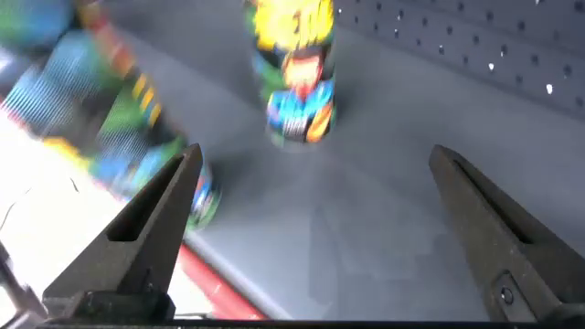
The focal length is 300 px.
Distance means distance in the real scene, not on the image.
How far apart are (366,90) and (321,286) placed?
0.191 m

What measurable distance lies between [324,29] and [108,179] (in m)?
0.156

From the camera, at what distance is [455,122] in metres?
0.276

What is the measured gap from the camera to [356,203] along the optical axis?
0.245 meters

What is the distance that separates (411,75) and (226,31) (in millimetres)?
226

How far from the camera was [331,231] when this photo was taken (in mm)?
234

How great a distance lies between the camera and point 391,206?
0.241 metres

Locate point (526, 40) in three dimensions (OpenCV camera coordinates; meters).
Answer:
(0.197, -0.105, 0.252)

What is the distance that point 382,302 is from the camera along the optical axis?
207 millimetres

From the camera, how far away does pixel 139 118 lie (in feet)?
0.528

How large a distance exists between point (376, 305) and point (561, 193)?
0.171 meters

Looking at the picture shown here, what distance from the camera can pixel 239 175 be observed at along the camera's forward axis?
0.268 metres

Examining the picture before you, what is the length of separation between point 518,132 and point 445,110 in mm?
63

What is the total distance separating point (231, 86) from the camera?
32.5 centimetres

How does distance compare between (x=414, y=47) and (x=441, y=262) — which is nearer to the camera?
(x=441, y=262)

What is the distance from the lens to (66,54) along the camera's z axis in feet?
0.421

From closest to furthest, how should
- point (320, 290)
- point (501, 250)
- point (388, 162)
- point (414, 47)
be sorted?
point (501, 250), point (320, 290), point (388, 162), point (414, 47)

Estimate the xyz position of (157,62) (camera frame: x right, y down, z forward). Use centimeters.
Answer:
(-15.6, -12.2, 35.5)

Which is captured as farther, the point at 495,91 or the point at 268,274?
the point at 495,91

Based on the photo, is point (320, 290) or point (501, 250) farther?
point (320, 290)

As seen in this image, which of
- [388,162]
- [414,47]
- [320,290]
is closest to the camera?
[320,290]

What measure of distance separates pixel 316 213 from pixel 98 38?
17.9 centimetres

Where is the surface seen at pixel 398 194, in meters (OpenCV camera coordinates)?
(0.087, 0.023, 0.245)
